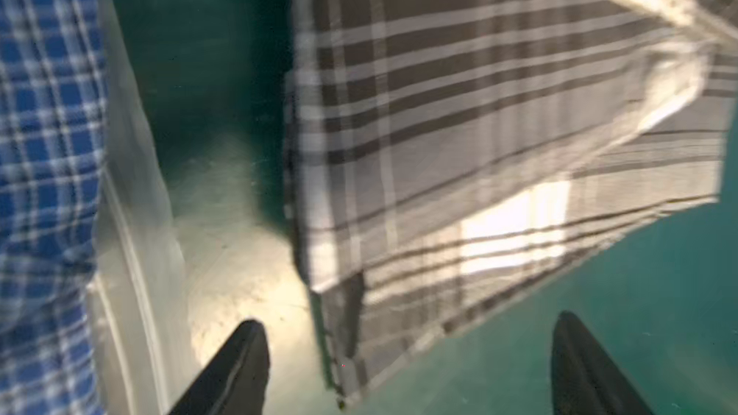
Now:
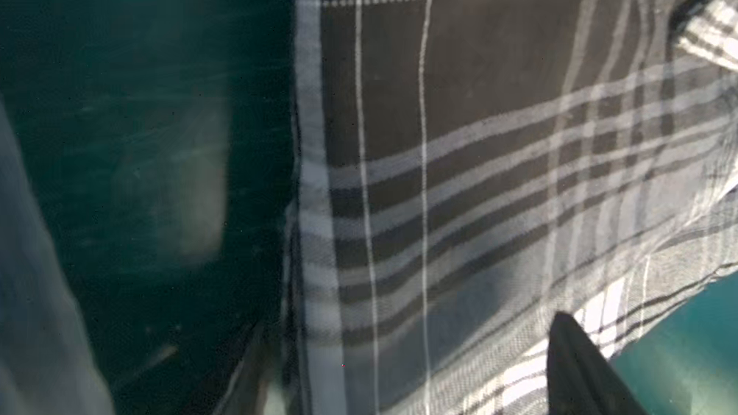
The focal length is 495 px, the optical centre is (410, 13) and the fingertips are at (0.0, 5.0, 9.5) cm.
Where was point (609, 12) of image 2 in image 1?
out of view
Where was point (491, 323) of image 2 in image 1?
[440, 178]
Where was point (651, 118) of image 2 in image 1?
[561, 35]
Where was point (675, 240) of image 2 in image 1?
[618, 167]
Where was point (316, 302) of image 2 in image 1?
[307, 133]
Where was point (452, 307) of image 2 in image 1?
[406, 155]
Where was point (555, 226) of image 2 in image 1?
[488, 111]
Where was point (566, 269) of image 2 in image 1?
[502, 152]
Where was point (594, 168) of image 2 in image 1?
[517, 70]
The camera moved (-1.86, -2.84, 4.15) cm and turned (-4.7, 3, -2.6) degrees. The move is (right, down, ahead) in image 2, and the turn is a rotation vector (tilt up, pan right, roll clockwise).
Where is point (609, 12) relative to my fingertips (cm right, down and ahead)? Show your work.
In image 1: out of view, so can't triangulate
Depth by eye ≈ 10.4 cm
Right of the camera = (x - centre x) × depth / focal length = (609 - 410) × 10.4 / 495 = 4.2 cm
Down from the camera = (y - centre y) × depth / focal length = (12 - 13) × 10.4 / 495 = 0.0 cm
Offset = (right, down, depth) - fingertips = (4.2, 0.0, 10.4) - (0.0, 5.0, 9.5) = (4.2, -5.0, 0.9) cm
Between the fingers? no
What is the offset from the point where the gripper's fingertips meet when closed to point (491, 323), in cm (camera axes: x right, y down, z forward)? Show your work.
In image 1: (440, 178)
Lens distortion: small
Corrected for the turn = (440, 178) rotated by (4.7, -3, 2.6) degrees = (407, 134)
Disparity in y = 134 - 323 = -189 px
Pixels from centre = 134 - 13 = 121 px
Depth = (focal length × move down - pixels from centre × move ahead) / disparity = (495 × (-2.84) - 121 × 4.15) / (-189) = (-1405.8 - 502.15) / (-189) = -1907.95 / (-189) = 10.1 cm
Right of the camera ≈ 1.7 cm
Down from the camera ≈ 5.9 cm
Offset = (right, down, depth) - fingertips = (1.7, 5.9, 10.1) - (0.0, 5.0, 9.5) = (1.7, 0.9, 0.6) cm
Between the fingers? maybe
